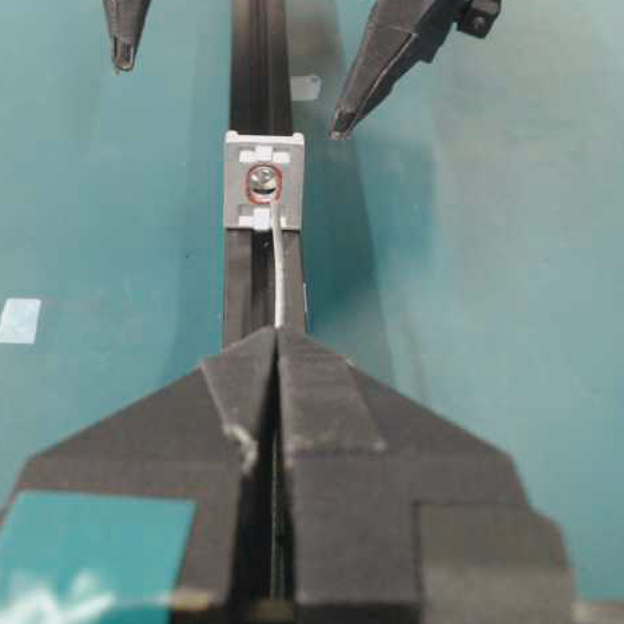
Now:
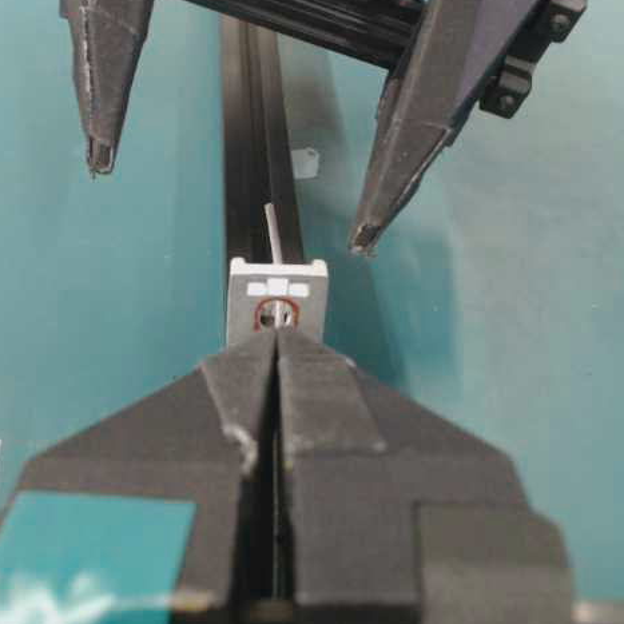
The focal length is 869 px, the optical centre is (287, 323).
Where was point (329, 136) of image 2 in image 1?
[330, 64]
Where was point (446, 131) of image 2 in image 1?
[412, 35]
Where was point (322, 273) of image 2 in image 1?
[300, 142]
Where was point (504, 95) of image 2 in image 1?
[476, 16]
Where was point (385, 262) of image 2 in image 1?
[374, 166]
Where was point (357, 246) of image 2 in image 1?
[335, 132]
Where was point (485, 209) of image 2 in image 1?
[467, 125]
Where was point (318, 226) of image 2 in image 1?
[316, 138]
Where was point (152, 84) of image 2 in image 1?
[173, 19]
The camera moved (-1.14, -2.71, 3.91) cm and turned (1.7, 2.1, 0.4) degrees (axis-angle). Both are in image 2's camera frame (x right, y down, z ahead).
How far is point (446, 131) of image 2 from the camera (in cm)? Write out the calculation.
In image 1: (412, 35)
Lens distortion: small
Corrected for the turn = (412, 35) rotated by (-1.7, -2.1, -0.4) degrees = (377, 64)
Shift in x = 377 - 446 = -69 px
Pixels from centre = 377 - 287 = 90 px
Depth = (focal length × move right - pixels from centre × move ahead) / shift = (869 × (-1.14) - 90 × 3.91) / (-69) = (-990.66 - 351.9) / (-69) = -1342.56 / (-69) = 19.5 cm
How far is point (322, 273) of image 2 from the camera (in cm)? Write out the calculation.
In image 1: (300, 142)
Lens distortion: small
Corrected for the turn = (300, 142) rotated by (-1.7, -2.1, -0.4) degrees = (267, 169)
Shift in y = 169 - 273 = -104 px
Pixels from centre = 169 - 323 = -154 px
Depth = (focal length × move down - pixels from centre × move ahead) / shift = (869 × (-2.71) - (-154) × 3.91) / (-104) = (-2354.99 - (-602.14)) / (-104) = -1752.85 / (-104) = 16.9 cm
